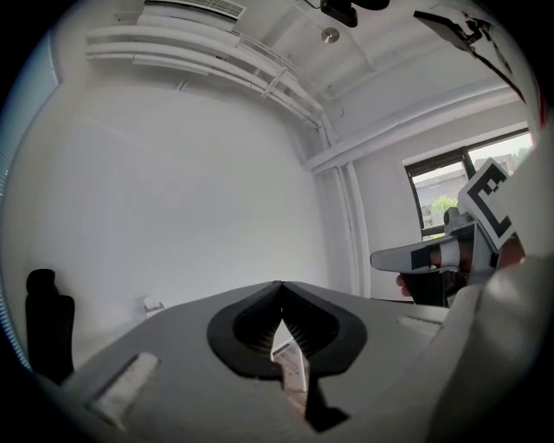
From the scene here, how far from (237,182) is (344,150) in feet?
3.977

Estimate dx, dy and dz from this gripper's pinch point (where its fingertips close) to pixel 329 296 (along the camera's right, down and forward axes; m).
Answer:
(0.026, -0.002, -0.033)

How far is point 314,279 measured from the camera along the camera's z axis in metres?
1.398

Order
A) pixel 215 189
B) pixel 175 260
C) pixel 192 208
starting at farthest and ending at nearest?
pixel 215 189 → pixel 192 208 → pixel 175 260

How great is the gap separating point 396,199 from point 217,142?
194.1 centimetres

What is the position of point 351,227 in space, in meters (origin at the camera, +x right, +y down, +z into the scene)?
(0.894, 0.100, 1.466)

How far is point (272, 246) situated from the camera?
1122 mm

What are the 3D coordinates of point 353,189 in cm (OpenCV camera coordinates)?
(91.0, -36.3, 143.3)

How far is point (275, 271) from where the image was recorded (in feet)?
3.588

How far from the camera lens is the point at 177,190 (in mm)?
725

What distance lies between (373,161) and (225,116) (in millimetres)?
1775

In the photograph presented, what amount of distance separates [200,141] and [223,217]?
0.658 metres

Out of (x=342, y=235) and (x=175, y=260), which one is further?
(x=342, y=235)

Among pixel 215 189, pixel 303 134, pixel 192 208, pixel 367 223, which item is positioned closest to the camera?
pixel 192 208

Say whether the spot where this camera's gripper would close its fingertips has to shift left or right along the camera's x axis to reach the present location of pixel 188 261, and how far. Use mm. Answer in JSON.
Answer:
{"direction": "left", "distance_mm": 569}

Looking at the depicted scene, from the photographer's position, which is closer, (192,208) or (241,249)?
(192,208)

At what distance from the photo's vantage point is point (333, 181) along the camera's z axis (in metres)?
1.762

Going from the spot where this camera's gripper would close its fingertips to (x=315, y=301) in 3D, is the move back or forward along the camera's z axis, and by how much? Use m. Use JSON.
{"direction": "back", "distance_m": 0.037}

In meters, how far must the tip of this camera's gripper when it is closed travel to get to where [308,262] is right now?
1.378

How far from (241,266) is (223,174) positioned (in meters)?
0.729

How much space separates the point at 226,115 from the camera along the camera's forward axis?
1.056 m

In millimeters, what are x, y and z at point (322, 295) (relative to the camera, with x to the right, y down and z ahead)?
(30, 52, 79)

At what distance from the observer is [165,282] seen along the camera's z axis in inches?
22.99

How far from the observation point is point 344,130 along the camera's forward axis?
1.484 meters

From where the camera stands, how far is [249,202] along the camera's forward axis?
1.063 meters

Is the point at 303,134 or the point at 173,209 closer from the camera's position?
the point at 173,209

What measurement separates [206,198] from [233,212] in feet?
0.721
